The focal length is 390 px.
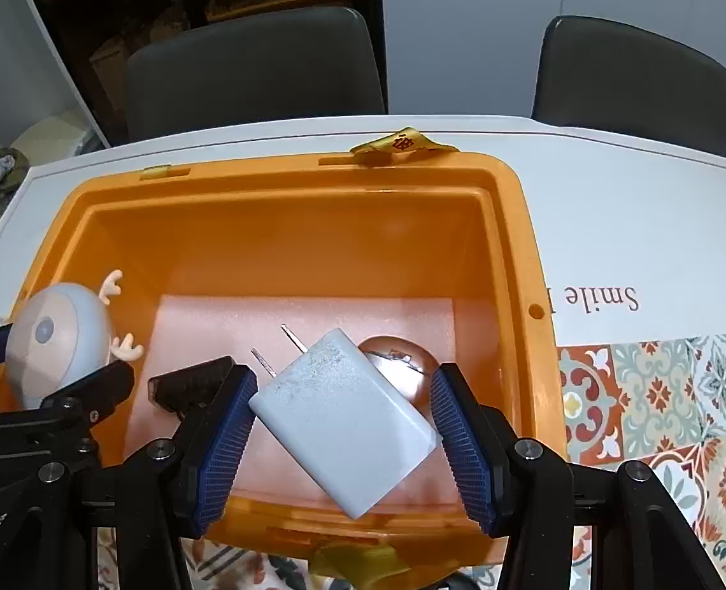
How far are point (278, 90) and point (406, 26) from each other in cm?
37.5

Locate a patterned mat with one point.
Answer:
(720,409)

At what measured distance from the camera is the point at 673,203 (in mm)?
357

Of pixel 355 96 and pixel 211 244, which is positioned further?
pixel 355 96

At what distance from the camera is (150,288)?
0.30 meters

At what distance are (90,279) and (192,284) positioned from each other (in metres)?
0.09

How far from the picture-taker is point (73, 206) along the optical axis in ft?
0.69

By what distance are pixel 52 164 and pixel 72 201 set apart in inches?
17.91

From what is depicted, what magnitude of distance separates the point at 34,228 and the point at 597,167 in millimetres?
753

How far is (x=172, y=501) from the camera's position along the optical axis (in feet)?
0.20

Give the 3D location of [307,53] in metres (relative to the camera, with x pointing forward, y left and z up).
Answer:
(0.437, 0.069, 0.311)

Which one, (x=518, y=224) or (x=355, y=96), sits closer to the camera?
(x=518, y=224)

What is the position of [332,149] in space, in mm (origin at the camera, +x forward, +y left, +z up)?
(422, 34, 164)

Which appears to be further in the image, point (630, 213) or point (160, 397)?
point (630, 213)

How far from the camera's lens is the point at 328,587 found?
0.22 meters

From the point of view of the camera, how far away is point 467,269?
24.5 centimetres

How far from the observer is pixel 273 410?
0.339ft

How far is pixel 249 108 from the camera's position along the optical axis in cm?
48.4
